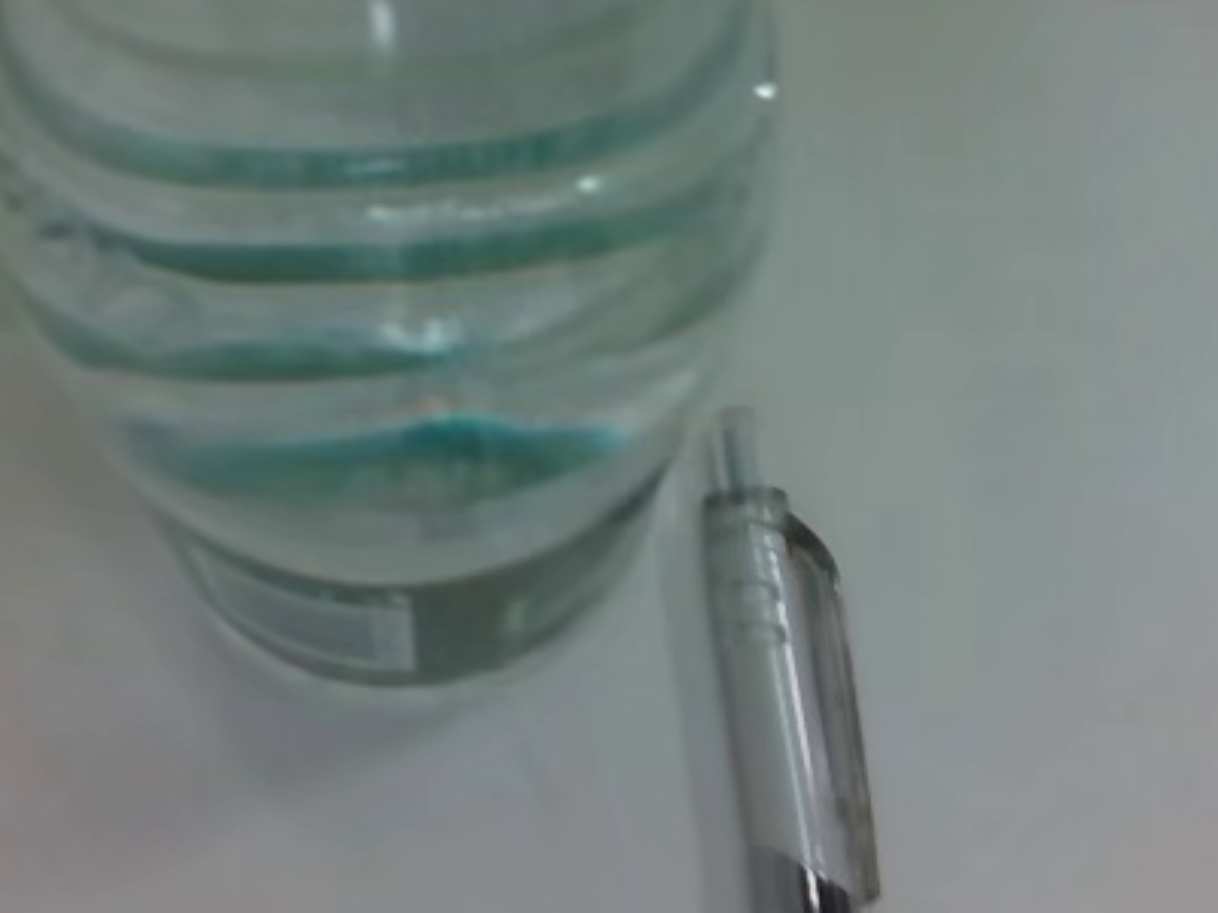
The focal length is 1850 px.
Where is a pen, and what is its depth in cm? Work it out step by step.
Location: (768, 567)
Opposite edges: (730, 712), (854, 693)
Size in the image = √((854 - 730)² + (712 - 693)²) = 125 px
Actual size ≈ 1.5 cm
Depth = focal length · actual size / size in the image = 1850 · 1.5 / 125 = 22.2 cm
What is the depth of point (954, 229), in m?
0.250
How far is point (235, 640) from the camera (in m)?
0.229
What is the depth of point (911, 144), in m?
0.255
